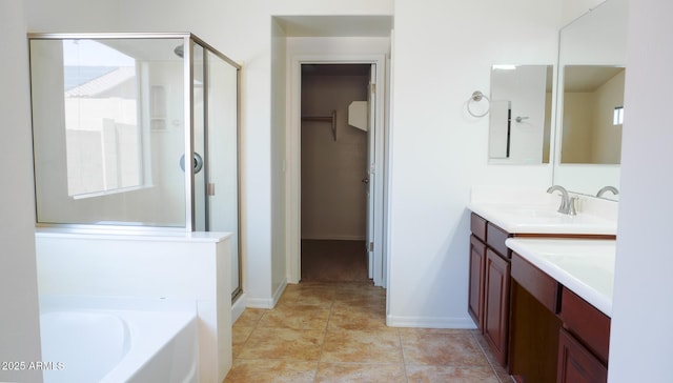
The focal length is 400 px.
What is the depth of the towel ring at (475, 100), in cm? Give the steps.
Opposite edges: (478, 90), (478, 118)
Physical size ~ 18.0 cm
Size in the image = 118 - 90 = 28 px
Depth = focal length * physical size / size in the image = 400 * 18.0 / 28 = 257.1 cm
